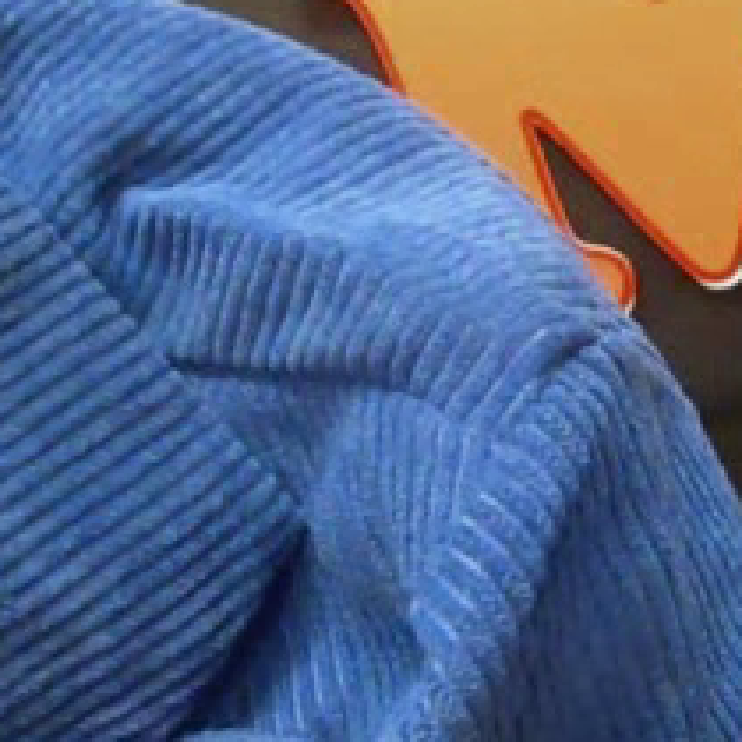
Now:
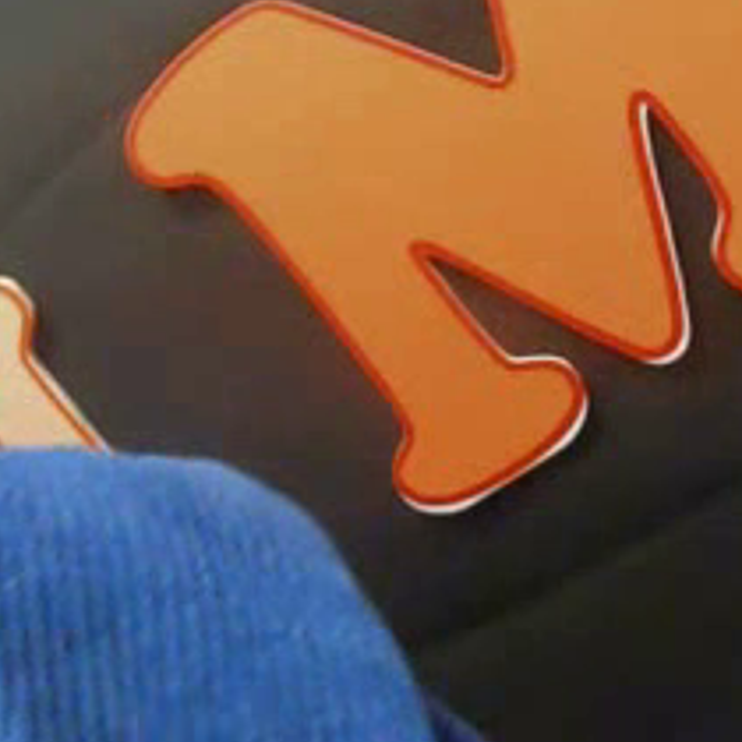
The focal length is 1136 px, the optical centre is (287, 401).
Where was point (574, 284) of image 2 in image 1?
[658, 191]
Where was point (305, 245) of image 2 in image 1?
[417, 90]
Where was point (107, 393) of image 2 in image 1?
hidden
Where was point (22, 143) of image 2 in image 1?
out of view
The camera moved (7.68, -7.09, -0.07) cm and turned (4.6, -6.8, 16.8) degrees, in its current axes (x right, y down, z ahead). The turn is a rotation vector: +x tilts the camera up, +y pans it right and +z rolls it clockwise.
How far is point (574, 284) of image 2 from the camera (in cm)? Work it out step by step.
Same point in image 1: (658, 191)
Lens distortion: too large to triangulate
Estimated depth ≈ 54.1 cm
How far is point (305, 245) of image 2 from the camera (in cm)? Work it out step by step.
Same point in image 1: (417, 90)
Lens distortion: too large to triangulate
Estimated depth ≈ 58.2 cm
